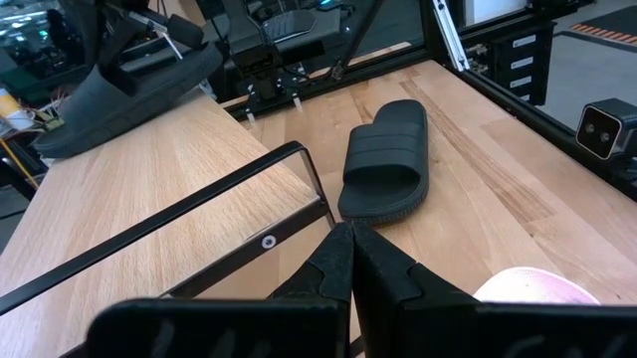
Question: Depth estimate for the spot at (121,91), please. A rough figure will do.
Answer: 370 mm.

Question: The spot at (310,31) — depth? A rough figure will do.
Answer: 921 mm.

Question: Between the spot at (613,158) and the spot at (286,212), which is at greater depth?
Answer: The spot at (613,158).

